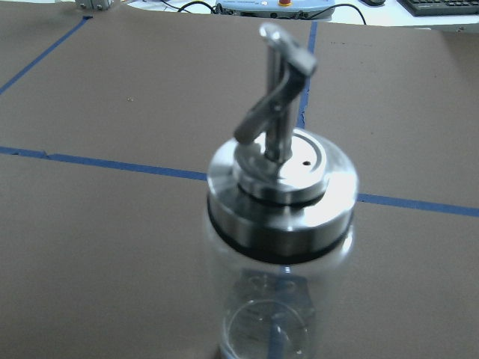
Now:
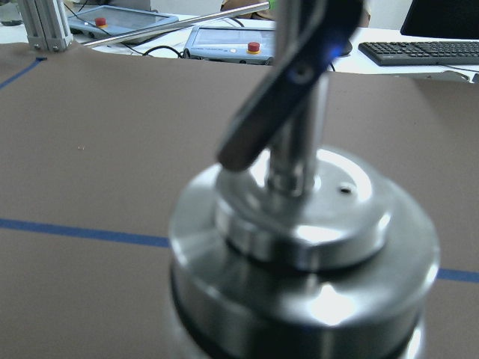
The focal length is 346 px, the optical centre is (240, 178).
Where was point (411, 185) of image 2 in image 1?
[421, 133]
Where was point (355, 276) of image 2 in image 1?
moved
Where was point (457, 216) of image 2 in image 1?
[460, 161]
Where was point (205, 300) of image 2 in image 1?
moved
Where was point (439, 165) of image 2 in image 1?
[452, 116]
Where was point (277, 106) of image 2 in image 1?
moved
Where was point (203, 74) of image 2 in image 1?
[235, 29]
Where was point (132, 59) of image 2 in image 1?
[169, 16]
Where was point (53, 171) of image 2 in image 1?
[109, 119]
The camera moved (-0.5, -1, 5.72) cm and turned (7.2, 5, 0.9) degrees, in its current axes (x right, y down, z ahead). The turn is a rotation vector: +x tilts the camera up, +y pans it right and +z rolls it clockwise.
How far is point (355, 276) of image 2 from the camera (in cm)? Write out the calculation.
Same point in image 1: it moved, so can't triangulate
Depth by eye ~ 10.5 cm
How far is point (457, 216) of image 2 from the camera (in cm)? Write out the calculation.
Same point in image 1: (460, 161)
Lens distortion: small
Without the rotation = (460, 161) rotated by (-7.2, -5, -0.9) degrees = (420, 201)
Disparity in x = 420 - 457 = -37 px
Pixels from centre = 420 - 240 = 180 px
Depth = (focal length * move right - pixels from centre * move ahead) / disparity = (346 * (-0.5) - 180 * 5.72) / (-37) = (-173 - 1029.6) / (-37) = -1202.6 / (-37) = 32.5 cm
